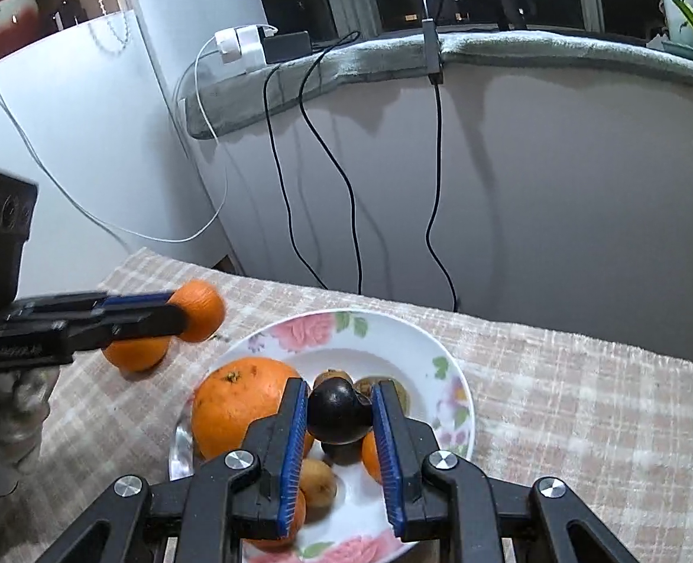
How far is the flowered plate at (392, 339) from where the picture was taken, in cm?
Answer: Looks like 23.1 centimeters.
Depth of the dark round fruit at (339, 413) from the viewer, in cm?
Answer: Looks like 11.4 centimeters.
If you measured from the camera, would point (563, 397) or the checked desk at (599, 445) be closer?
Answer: The checked desk at (599, 445), I think.
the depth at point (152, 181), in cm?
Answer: Close to 53.1 centimeters.
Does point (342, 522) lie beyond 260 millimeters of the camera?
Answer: no
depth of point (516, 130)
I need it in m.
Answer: It's 0.316 meters away.
